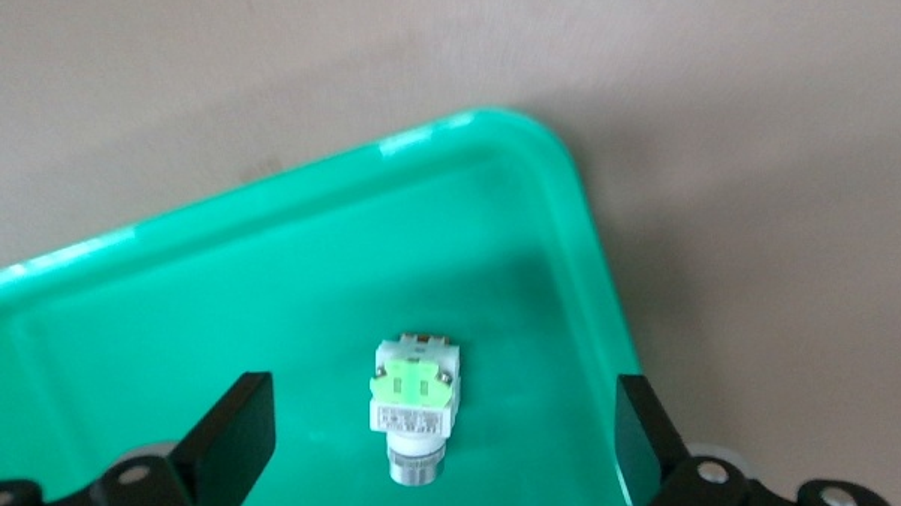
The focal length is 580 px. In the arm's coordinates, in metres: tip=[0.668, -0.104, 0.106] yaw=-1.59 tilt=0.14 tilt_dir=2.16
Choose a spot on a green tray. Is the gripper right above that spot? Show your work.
Green tray: pixel (210, 282)
Where the gripper would land: (489, 261)
Offset right in the image ≈ -0.141 m
Offset up in the image ≈ -0.014 m
Image right, in the arm's axes = (cos(yaw), sin(yaw)) = (cos(-1.59), sin(-1.59)) = (-0.019, -1.000)
Image up, in the arm's axes = (-sin(yaw), cos(yaw)) = (1.000, -0.019)
Move = offset right * image right + offset up * image up = -0.141 * (-0.019, -1.000) + (-0.014) * (1.000, -0.019) = (-0.011, 0.141) m
Target = tip + move = (0.668, -0.104) + (-0.011, 0.141) = (0.657, 0.037) m
Distance to move = sqrt((-0.011)^2 + 0.141^2) = 0.141 m
Lined up (within 0.02 m)? 0.141 >= 0.02, so no
